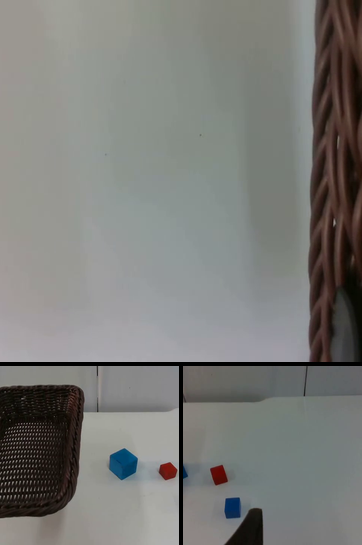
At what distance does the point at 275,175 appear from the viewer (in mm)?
310

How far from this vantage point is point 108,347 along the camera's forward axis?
265 mm

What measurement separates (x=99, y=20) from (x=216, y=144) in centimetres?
9.7

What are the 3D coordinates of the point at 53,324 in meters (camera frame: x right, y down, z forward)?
(-0.068, 0.077, 0.251)

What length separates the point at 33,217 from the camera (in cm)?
24.4

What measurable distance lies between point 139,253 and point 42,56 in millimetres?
118

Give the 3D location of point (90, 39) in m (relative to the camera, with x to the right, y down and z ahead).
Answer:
(-0.048, -0.075, 0.252)

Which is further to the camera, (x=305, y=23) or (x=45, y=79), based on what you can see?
(x=305, y=23)

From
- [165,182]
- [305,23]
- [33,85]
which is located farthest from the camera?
[305,23]

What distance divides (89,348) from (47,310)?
3.3cm

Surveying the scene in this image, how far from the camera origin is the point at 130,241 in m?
0.27

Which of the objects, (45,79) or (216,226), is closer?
(45,79)

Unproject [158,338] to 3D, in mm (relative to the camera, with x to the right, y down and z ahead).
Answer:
(-13, 94, 278)

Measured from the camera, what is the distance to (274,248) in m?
0.31

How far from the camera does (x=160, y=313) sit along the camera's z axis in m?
0.28

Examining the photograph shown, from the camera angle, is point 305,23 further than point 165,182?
Yes

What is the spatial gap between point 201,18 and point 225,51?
0.03 metres

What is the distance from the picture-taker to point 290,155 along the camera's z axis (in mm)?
314

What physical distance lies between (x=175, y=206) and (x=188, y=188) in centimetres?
1.4

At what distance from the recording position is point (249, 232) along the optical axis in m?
0.30

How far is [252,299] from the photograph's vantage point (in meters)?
0.31

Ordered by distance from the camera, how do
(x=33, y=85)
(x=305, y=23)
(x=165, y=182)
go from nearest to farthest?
(x=33, y=85)
(x=165, y=182)
(x=305, y=23)

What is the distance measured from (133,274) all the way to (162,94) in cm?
10.5
